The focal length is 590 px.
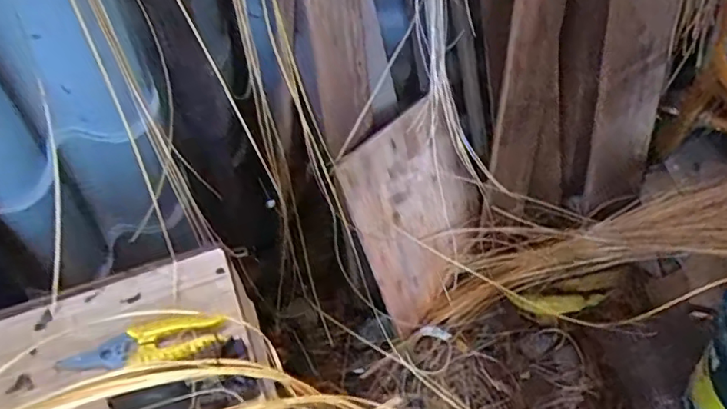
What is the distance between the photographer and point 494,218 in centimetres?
137.1

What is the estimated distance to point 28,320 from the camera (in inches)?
23.79

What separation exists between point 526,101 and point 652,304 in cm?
57.5

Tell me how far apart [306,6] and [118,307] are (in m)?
0.558

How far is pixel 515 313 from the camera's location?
1.377 m

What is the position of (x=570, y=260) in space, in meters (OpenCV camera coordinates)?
(0.483, 0.130, 1.377)

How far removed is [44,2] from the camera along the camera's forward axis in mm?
766

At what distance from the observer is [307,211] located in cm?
148.6

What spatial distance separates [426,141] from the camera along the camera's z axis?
1.242 meters

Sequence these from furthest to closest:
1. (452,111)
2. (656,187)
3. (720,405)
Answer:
(656,187) > (452,111) > (720,405)

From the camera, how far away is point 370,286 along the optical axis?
4.088 feet

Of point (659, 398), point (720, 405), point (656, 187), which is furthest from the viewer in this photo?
point (656, 187)

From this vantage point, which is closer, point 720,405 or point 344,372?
point 720,405

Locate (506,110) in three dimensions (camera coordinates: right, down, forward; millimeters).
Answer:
(292, -192, 1204)

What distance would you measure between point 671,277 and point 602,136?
380 mm

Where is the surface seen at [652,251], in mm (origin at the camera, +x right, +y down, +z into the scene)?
(641, 105, 1309)

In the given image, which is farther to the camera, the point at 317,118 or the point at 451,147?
the point at 451,147

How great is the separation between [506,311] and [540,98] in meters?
0.496

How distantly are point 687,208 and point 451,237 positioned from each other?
0.524 metres

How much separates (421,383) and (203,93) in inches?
30.27

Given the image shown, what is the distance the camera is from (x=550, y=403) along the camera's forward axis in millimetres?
1243

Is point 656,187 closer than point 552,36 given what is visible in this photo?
No

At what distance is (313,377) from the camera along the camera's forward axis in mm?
1302
